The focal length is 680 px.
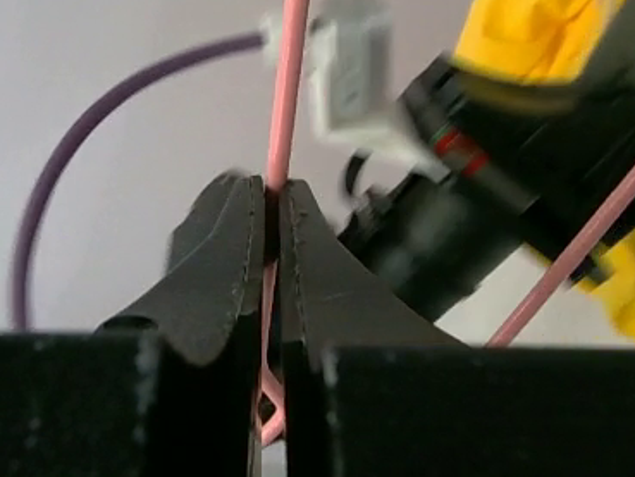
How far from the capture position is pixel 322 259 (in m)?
0.102

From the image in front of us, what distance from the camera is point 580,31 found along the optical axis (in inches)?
21.88

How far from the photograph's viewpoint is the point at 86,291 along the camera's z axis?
76.3 cm

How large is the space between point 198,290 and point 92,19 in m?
0.698

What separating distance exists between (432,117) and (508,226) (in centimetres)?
5.3

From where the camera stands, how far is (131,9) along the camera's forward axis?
711 millimetres

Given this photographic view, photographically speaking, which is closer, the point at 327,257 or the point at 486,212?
the point at 327,257

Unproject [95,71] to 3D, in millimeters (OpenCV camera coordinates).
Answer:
(-241, -186, 712)

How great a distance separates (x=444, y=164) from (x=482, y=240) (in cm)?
3.8

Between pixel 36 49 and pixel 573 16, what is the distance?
0.536 meters

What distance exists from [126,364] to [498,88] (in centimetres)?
26.0

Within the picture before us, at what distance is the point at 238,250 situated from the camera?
0.105 meters

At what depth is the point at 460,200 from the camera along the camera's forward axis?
271 millimetres

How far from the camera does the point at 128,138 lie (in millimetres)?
738

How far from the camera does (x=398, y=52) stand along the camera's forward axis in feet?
2.676

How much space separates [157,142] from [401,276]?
51.7 cm

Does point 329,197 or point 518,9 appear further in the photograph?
point 329,197

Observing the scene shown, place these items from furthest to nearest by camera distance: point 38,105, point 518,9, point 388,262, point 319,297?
point 38,105
point 518,9
point 388,262
point 319,297

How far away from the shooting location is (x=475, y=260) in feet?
0.935

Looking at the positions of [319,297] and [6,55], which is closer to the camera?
[319,297]

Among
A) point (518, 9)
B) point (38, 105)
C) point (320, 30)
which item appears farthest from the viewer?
point (38, 105)

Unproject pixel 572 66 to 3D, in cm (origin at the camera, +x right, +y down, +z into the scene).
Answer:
(21.8, -14.8, 56.2)

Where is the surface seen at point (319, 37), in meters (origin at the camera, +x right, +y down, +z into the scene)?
(0.002, -0.075, 0.240)
